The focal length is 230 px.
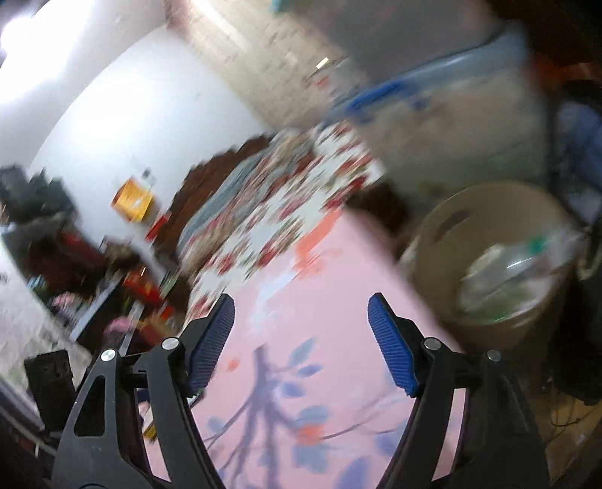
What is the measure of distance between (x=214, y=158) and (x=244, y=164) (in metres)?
0.384

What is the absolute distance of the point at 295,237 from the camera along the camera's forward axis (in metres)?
0.745

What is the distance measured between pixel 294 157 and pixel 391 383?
4.997 feet

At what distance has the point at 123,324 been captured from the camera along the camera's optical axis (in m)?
1.364

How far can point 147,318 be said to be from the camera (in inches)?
62.92

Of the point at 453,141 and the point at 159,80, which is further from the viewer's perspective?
the point at 159,80

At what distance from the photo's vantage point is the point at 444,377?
5.3 centimetres

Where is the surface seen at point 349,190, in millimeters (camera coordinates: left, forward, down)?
(-155, 713, -166)

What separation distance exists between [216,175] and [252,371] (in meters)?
2.319

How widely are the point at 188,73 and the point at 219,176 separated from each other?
136.9cm

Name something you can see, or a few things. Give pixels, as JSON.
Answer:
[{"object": "beige trash bin", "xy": [500, 331]}, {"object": "clear plastic bottle", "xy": [519, 271]}]

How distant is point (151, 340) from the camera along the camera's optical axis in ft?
4.975

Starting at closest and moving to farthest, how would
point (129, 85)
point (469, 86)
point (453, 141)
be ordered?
point (469, 86)
point (453, 141)
point (129, 85)

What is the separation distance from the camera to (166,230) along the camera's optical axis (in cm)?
217.8

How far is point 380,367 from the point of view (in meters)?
0.186

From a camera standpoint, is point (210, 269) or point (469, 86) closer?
point (469, 86)

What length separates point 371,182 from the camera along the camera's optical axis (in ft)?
2.134

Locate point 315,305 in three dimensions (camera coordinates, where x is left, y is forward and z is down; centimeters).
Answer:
(-2.2, 32.9, 9.0)
